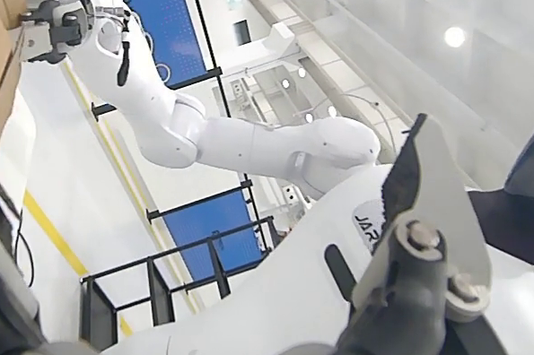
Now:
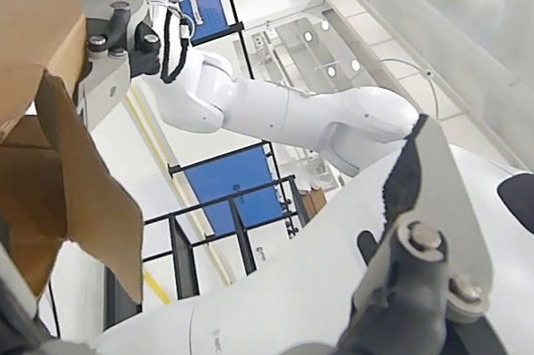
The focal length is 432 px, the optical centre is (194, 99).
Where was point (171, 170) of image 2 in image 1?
[150, 216]
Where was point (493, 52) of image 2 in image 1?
[462, 97]
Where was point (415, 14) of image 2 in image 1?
[388, 61]
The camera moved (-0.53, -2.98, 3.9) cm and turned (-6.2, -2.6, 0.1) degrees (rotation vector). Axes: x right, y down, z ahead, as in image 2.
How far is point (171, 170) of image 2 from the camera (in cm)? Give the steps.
Match in image 1: (150, 216)
Lens distortion: small
With the camera's turn undone = (150, 216) rotated by (6.2, 2.6, -0.1) degrees = (171, 167)
Disparity in y = 167 − 170 = -3 px, too small to triangulate
Depth by eye ≈ 386.0 cm
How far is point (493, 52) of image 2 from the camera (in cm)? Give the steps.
Match in image 1: (462, 97)
Lens distortion: too large to triangulate
Depth by eye ≈ 437.4 cm
